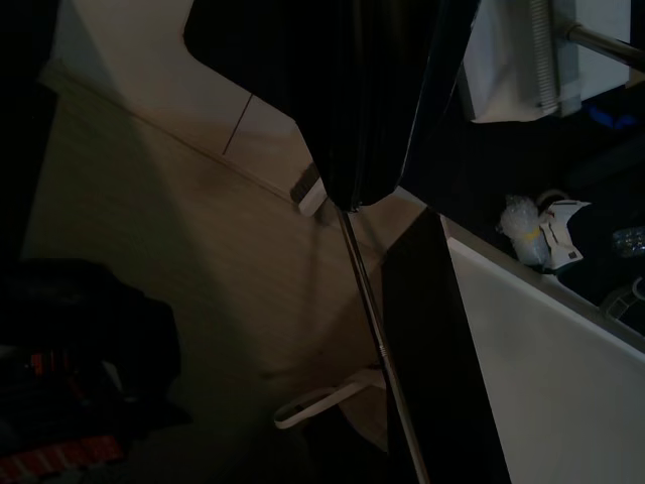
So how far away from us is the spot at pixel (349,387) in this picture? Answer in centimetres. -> about 90.0 centimetres
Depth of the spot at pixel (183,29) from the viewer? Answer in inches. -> about 27.1 inches
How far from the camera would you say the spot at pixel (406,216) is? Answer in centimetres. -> about 84.6 centimetres
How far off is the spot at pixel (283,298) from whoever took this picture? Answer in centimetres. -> about 100.8 centimetres
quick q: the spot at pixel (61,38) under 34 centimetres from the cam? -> no
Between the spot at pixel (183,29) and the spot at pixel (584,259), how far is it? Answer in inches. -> about 35.7 inches
